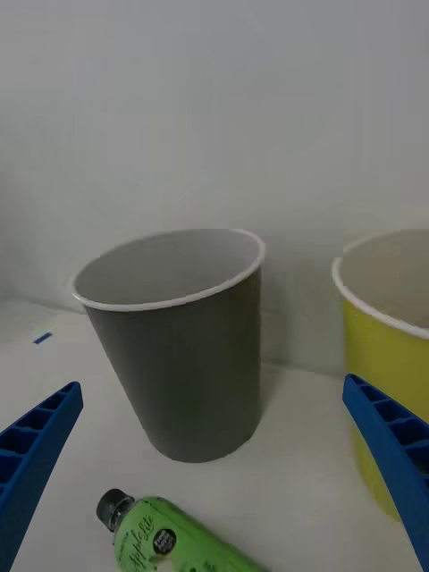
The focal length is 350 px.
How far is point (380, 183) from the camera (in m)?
0.359
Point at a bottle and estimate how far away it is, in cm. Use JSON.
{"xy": [165, 541], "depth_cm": 27.6}
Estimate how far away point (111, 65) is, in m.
0.462
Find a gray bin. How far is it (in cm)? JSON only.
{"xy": [179, 357], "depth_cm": 32.2}
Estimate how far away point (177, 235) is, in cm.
46.4
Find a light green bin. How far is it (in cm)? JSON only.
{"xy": [389, 357], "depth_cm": 23.6}
